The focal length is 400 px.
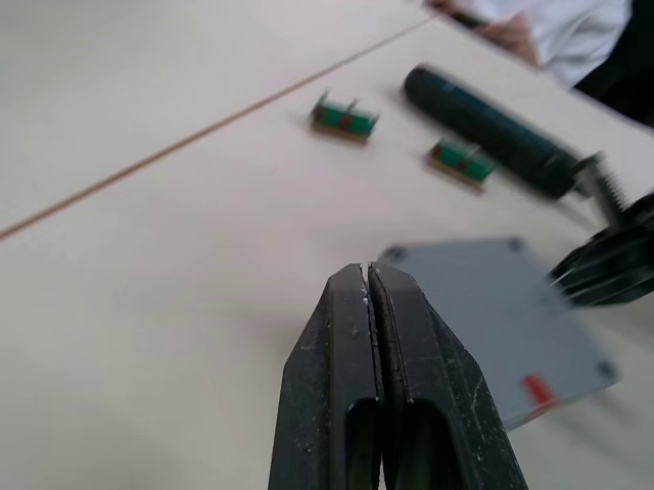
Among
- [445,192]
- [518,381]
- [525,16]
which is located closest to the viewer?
[518,381]

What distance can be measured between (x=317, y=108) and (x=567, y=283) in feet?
0.625

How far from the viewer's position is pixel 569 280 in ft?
0.649

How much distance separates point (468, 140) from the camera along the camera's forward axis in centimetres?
34.6

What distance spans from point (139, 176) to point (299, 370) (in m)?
0.186

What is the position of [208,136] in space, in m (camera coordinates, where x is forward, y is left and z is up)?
(0.252, 0.074, 0.067)

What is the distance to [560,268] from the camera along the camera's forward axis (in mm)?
204

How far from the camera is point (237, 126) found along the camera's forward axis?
0.267 m

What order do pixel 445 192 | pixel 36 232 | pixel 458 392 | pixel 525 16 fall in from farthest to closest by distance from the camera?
pixel 525 16 → pixel 445 192 → pixel 36 232 → pixel 458 392

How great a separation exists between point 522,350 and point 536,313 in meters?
0.022

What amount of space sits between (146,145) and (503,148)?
272mm

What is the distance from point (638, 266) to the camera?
0.647ft

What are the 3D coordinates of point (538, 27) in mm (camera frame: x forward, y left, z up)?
(789, -423, 430)

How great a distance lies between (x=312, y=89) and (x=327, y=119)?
5.6 centimetres

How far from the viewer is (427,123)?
1.163 feet

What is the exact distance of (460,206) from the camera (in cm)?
28.9

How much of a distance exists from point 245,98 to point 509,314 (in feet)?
0.756

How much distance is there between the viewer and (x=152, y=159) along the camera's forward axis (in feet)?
0.738

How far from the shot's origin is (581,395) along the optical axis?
142 mm

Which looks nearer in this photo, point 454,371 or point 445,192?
point 454,371

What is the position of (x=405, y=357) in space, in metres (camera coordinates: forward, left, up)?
(0.063, -0.012, -0.018)

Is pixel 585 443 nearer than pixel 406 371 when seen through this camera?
No

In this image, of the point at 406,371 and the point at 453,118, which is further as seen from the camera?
the point at 453,118
